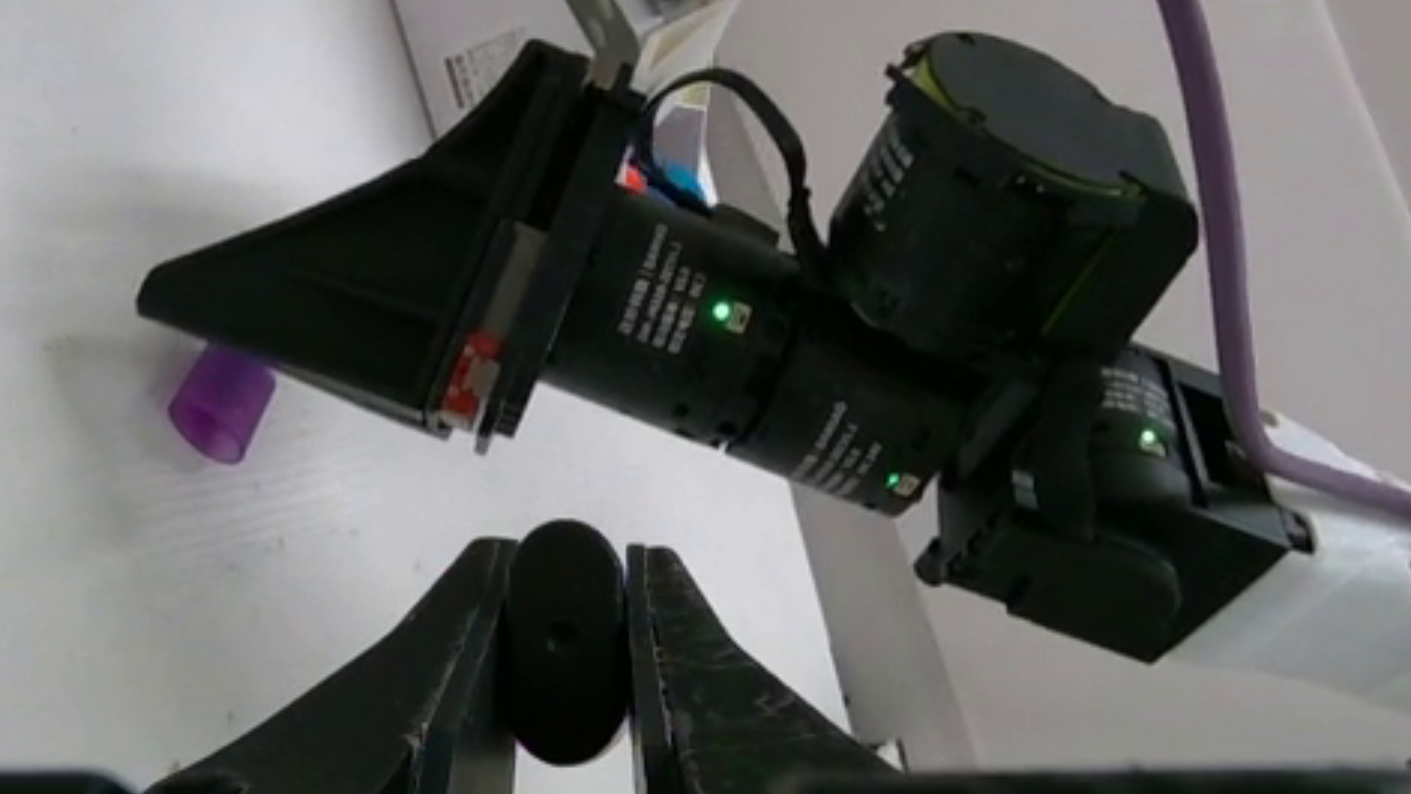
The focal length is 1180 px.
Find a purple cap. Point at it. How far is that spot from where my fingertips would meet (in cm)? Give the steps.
Where the fingertips would meet: pixel (573, 567), depth ≈ 14.9 cm
Purple cap: pixel (223, 399), depth ≈ 33.3 cm
Forward = object depth − fingertip depth = 33.3 − 14.9 = 18.4 cm
Right of the fingertips ≈ -10.7 cm
Down from the fingertips ≈ -2.7 cm
Distance = √(forward² + right² + down²) = √(18.4² + (-10.7)² + (-2.7)²) = 21.5 cm
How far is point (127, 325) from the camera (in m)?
0.327
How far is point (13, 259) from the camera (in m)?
0.298
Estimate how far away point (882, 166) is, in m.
0.263
